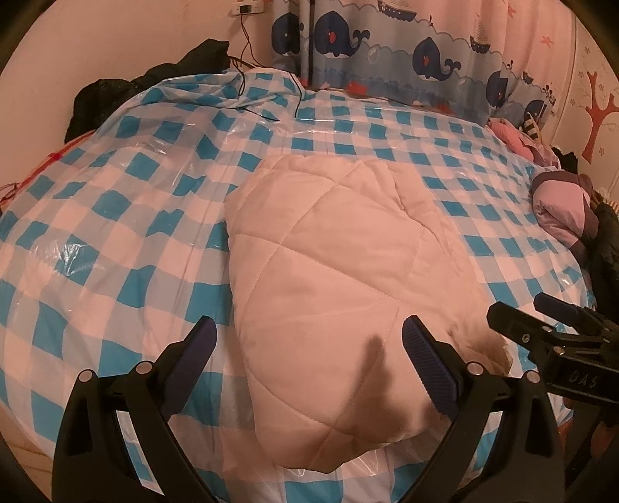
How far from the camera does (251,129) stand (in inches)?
20.82

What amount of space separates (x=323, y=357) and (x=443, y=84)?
1.276 metres

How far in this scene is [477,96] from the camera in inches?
28.90

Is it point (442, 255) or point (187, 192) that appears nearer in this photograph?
point (442, 255)

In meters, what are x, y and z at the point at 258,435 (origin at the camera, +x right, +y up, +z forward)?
(-0.032, -0.118, 0.119)

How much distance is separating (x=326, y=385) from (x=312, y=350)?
0.023 meters

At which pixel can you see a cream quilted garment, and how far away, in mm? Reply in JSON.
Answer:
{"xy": [336, 286], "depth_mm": 155}

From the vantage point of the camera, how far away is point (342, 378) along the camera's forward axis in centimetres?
11.9

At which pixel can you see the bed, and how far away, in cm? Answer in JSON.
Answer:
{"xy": [115, 231], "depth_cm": 26.4}

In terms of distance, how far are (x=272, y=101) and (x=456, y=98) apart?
2.941 feet

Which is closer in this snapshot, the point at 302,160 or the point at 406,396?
the point at 406,396

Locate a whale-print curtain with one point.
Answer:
(387,50)

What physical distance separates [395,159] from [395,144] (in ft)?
0.284

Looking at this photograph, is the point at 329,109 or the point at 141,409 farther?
the point at 329,109

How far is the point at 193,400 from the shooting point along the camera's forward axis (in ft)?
0.596

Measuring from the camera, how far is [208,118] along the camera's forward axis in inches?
18.05

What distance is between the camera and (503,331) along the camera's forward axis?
10.3 cm

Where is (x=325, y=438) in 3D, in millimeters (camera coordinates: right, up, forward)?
(10, -104, 104)

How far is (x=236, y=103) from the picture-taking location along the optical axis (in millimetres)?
535

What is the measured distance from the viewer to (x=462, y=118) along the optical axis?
0.871 metres
